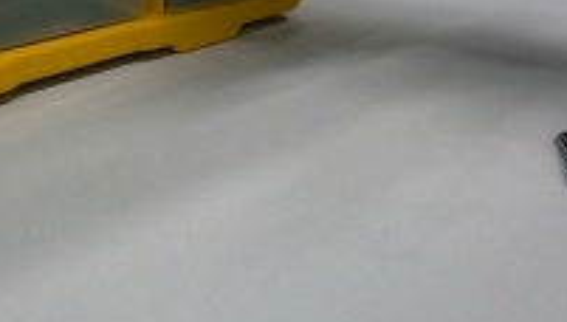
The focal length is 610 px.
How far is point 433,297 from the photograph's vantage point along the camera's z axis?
0.218 metres

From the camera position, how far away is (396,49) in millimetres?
430

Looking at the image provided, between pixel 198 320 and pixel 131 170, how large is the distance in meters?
0.095

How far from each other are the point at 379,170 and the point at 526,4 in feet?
1.166

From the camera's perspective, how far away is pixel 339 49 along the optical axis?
1.385 feet

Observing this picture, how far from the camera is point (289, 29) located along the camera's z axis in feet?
1.489

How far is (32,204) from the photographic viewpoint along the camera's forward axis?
0.241 meters

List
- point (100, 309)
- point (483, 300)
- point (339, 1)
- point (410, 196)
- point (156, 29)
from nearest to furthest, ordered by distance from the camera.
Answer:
1. point (100, 309)
2. point (483, 300)
3. point (410, 196)
4. point (156, 29)
5. point (339, 1)

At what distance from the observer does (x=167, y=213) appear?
0.802ft

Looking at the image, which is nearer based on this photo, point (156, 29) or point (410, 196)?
point (410, 196)

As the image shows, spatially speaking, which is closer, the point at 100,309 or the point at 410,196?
the point at 100,309

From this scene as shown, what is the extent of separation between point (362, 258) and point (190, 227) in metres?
0.066

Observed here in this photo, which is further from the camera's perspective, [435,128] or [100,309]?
[435,128]

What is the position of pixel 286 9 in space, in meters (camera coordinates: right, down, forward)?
(0.001, -0.114, 0.458)

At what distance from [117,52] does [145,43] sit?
0.064ft

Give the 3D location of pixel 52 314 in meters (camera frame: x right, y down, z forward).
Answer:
(-0.074, 0.049, 0.193)

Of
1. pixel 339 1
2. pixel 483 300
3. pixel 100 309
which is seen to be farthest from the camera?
pixel 339 1

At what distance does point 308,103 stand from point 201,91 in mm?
61

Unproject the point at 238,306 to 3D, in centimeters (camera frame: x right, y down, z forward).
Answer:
(-1.5, 4.8, 20.5)

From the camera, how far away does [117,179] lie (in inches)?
10.33

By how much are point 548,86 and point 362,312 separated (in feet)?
0.820

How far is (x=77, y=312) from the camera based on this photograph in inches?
7.66

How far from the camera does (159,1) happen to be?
0.373 metres
